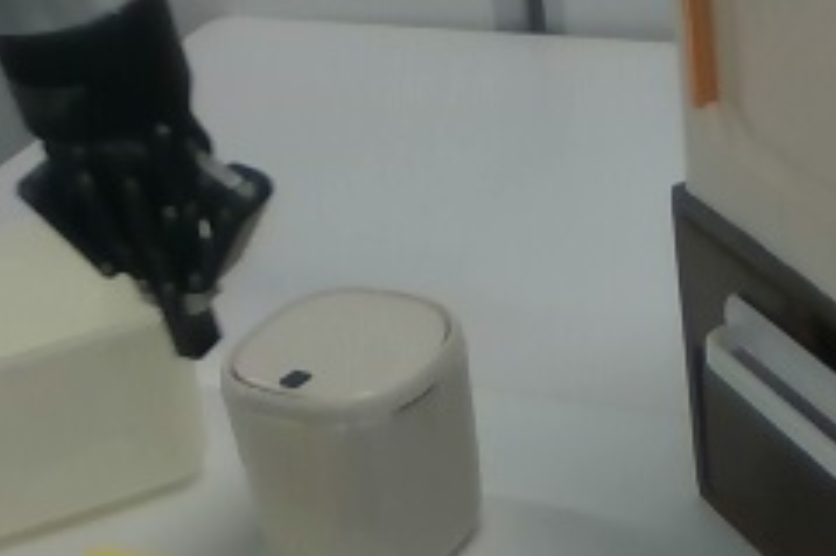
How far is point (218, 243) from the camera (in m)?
0.910
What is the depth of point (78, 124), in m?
0.869
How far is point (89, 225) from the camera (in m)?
0.953
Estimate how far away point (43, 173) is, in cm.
94.8
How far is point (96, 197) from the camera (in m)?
0.918
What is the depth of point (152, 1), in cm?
86.8
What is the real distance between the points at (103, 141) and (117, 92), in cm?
2.2
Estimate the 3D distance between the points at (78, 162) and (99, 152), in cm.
1.5
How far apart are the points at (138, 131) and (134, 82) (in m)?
0.021
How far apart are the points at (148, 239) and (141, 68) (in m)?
0.086
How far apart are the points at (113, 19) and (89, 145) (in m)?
0.053
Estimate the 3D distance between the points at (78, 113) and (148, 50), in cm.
3.8
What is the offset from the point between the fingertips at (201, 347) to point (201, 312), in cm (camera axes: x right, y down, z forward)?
0.3, -1.4, -2.6
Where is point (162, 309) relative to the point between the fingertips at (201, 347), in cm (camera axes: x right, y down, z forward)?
-1.5, -1.6, -2.2
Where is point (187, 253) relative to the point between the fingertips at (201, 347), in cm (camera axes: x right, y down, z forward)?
-0.3, -4.0, -2.8
